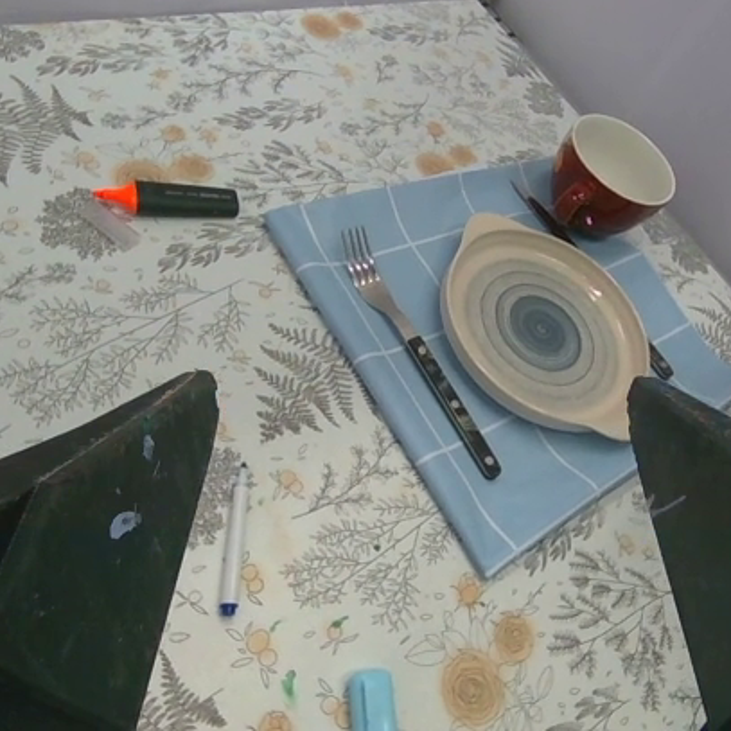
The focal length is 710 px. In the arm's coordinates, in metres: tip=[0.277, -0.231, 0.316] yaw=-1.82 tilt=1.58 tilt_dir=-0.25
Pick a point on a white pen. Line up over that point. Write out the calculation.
White pen: at (236, 523)
Where the gripper would land: (197, 682)
Error right in the image ≈ 0.004 m
Error up in the image ≈ 0.082 m
Image right, in the arm's axes = (cos(yaw), sin(yaw)) = (cos(-1.82), sin(-1.82)) = (-0.247, -0.969)
Image up, in the arm's axes = (-sin(yaw), cos(yaw)) = (0.969, -0.247)
Move = error right × image right + error up × image up = 0.004 × (-0.247, -0.969) + 0.082 × (0.969, -0.247) = (0.078, -0.024) m
New position = tip + move = (0.277, -0.231) + (0.078, -0.024) = (0.355, -0.255) m
Length of the move = √(0.078² + (-0.024)²) = 0.082 m
Lined up before moving (within 0.02 m)? 0.082 ≥ 0.02, so no
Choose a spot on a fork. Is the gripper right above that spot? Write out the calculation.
Fork: at (360, 263)
Where the gripper would land: (197, 682)
Error right in the image ≈ 0.059 m
Error up in the image ≈ 0.296 m
Image right, in the arm's axes = (cos(yaw), sin(yaw)) = (cos(-1.82), sin(-1.82)) = (-0.247, -0.969)
Image up, in the arm's axes = (-sin(yaw), cos(yaw)) = (0.969, -0.247)
Move = error right × image right + error up × image up = 0.059 × (-0.247, -0.969) + 0.296 × (0.969, -0.247) = (0.272, -0.130) m
New position = tip + move = (0.277, -0.231) + (0.272, -0.130) = (0.549, -0.361) m
Length of the move = √(0.272² + (-0.130)²) = 0.301 m
Lined up (within 0.02 m)? 0.301 ≥ 0.02, so no
